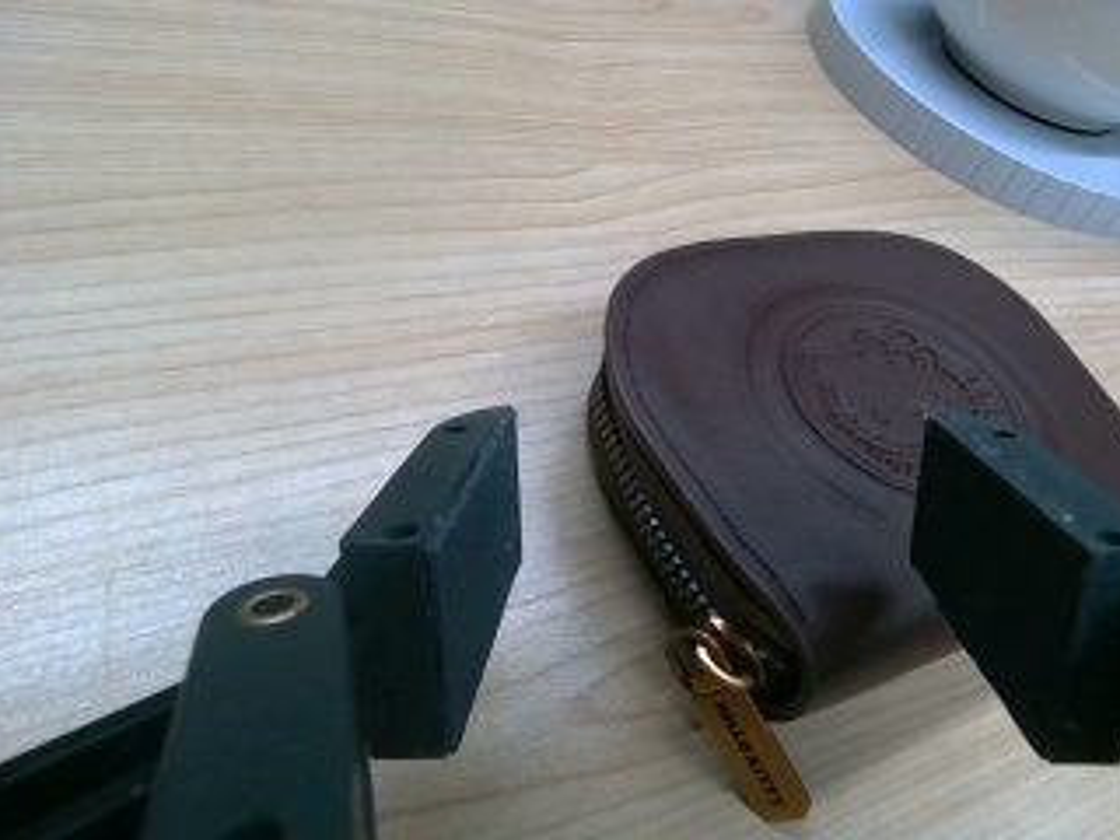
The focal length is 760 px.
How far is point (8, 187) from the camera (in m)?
0.147
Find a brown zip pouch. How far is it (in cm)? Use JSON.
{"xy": [792, 341], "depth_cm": 14.0}
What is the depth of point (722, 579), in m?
0.111
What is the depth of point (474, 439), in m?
0.089
